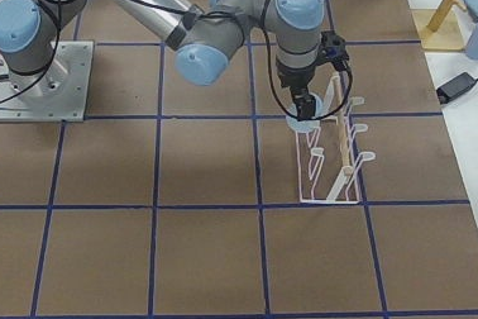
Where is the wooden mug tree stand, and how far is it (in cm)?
(443, 28), 139.7 cm
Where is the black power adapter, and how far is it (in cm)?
(454, 87), 127.9 cm
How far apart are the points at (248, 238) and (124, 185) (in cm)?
31.0
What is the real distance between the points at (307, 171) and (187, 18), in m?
0.53
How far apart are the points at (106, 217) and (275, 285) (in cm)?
39.6
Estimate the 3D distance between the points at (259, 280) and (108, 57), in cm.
70.6
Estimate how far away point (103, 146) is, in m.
1.14
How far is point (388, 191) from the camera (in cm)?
107.2
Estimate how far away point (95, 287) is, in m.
0.97
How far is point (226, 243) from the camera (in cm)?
101.6
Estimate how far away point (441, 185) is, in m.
1.08
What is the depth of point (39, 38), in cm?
105.9
